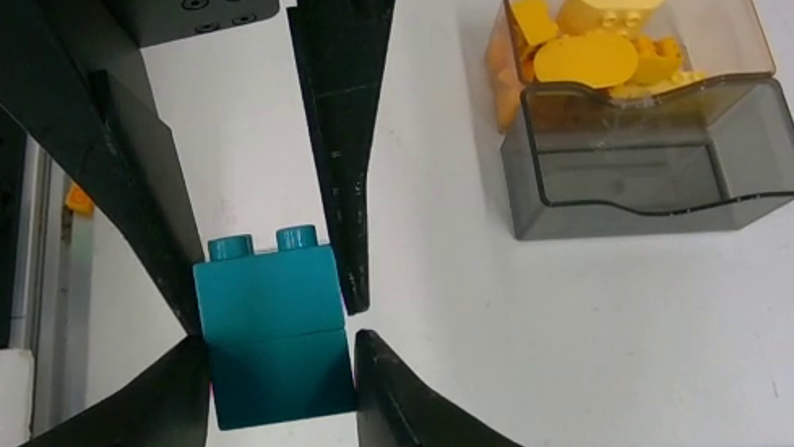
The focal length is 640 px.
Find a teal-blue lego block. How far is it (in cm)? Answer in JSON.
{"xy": [271, 304], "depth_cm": 14.3}
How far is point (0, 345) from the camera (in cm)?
40.1
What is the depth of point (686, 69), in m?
0.464
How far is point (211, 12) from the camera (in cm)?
15.3
